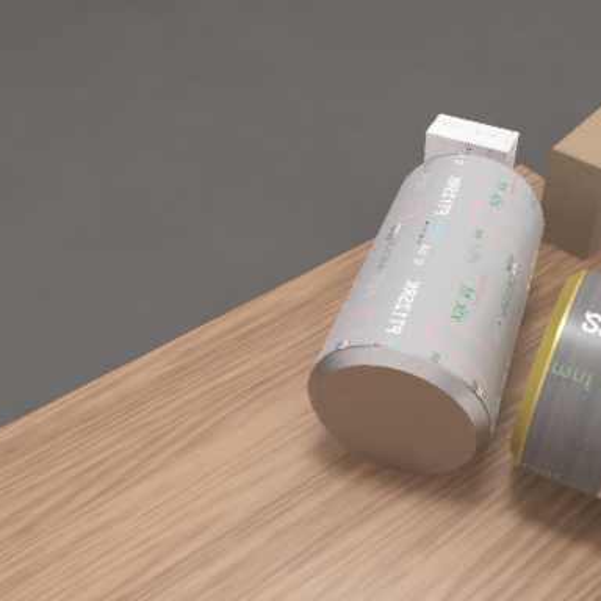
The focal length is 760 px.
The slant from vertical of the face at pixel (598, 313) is 83°.
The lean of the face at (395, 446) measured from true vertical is 0°.
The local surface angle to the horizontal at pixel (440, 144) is 89°.
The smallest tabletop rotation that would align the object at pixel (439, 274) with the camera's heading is 25°.
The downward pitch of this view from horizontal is 45°.
